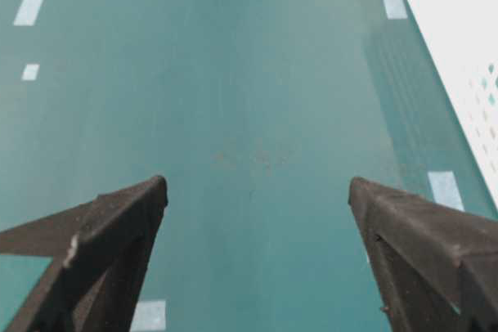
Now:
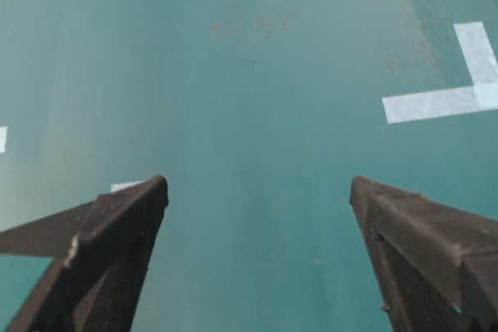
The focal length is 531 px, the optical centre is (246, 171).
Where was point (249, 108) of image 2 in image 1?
[245, 239]
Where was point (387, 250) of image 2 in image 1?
on the gripper
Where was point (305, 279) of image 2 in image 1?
out of view
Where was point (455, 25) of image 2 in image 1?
[429, 173]
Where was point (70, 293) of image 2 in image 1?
on the gripper
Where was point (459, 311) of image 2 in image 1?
on the gripper
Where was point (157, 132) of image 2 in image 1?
[161, 257]
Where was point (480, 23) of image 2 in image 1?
[451, 172]
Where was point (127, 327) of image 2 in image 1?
on the gripper
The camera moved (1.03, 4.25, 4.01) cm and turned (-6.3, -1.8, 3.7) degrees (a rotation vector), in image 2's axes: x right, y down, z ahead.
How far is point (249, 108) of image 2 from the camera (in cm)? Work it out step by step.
In image 1: (245, 239)
Lens distortion: small
Without the rotation = (245, 239) rotated by (6.3, 1.8, -3.7) degrees = (264, 180)
Disparity in y = 180 - 108 = 72 px
Pixels from centre = 180 - 171 = 9 px
Depth = (focal length * move down - pixels from centre * move ahead) / disparity = (531 * 4.25 - 9 * 4.01) / 72 = (2256.75 - 36.09) / 72 = 2220.66 / 72 = 30.8 cm
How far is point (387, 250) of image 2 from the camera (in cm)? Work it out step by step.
In image 1: it moves with the camera, so can't triangulate
Depth: about 13.1 cm
